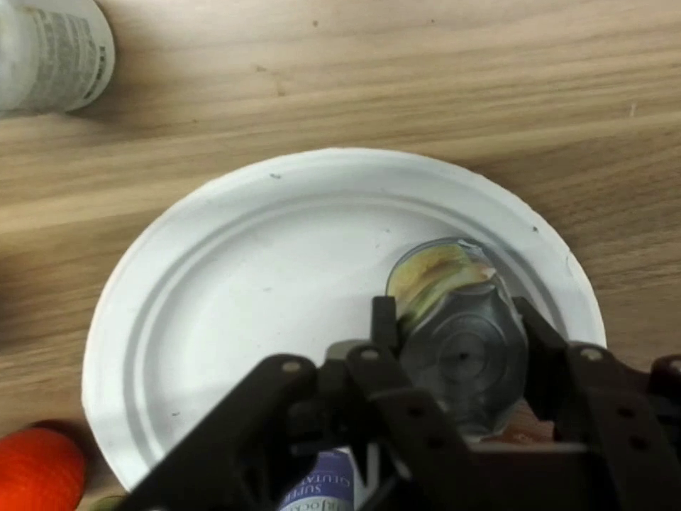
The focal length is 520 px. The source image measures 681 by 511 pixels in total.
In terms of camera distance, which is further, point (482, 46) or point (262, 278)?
point (262, 278)

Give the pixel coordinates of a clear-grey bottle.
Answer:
[463, 358]

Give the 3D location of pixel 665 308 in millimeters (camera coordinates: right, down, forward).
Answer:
(142, 23, 223)

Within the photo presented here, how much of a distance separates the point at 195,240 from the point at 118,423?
93mm

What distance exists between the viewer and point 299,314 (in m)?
0.22

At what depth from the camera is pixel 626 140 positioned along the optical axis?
20.0 centimetres

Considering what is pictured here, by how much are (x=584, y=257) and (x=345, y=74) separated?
0.12 meters

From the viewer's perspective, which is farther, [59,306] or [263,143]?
[59,306]

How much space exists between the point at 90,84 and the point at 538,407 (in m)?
0.18

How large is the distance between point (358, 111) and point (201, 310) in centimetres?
10.3

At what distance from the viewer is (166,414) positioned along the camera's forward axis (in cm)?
23.5

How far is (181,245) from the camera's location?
0.19 meters

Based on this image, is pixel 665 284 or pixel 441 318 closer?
pixel 441 318

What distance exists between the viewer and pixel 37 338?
23.4 cm

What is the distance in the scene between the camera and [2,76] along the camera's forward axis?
0.14 metres

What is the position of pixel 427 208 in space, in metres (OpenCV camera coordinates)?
(0.032, -0.018, 0.193)

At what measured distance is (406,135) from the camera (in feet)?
0.66

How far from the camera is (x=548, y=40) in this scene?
189 millimetres
